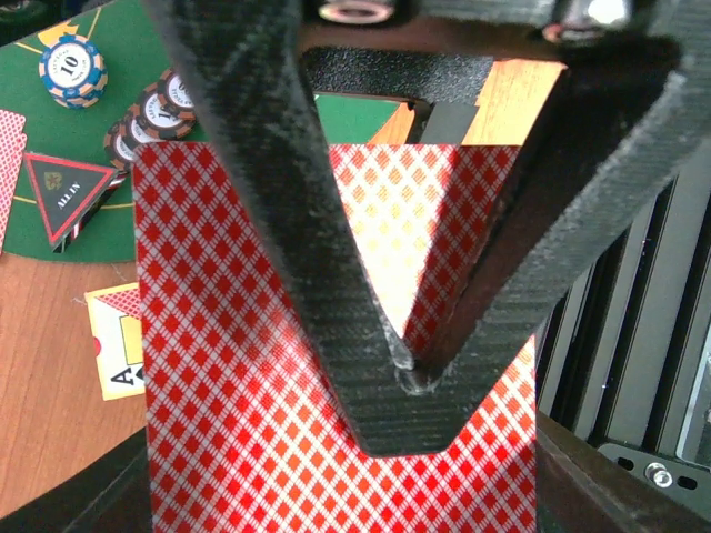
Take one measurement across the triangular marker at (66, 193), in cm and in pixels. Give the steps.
Physical size ≈ 5.4 cm
Endpoints: (57, 246), (72, 161)
Apparent size = sqrt((72 - 57)^2 + (246 - 161)^2) = 86 px
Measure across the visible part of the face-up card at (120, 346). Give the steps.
Physical size ≈ 6.5 cm
Endpoints: (111, 287), (129, 397)
Apparent size = sqrt((129 - 111)^2 + (397 - 287)^2) = 111 px
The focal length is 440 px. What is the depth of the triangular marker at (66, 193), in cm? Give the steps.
Depth = focal length * physical size / apparent size = 440 * 5.4 / 86 = 27.6 cm
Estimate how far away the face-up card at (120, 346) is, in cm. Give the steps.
Depth = focal length * physical size / apparent size = 440 * 6.5 / 111 = 25.8 cm
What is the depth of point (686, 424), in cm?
25.1
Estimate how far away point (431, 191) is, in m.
0.069
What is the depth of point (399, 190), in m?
0.068
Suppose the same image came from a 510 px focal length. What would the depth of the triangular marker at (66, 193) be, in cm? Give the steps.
Depth = focal length * physical size / apparent size = 510 * 5.4 / 86 = 32.0 cm
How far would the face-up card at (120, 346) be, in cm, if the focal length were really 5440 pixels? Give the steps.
Depth = focal length * physical size / apparent size = 5440 * 6.5 / 111 = 318.6 cm
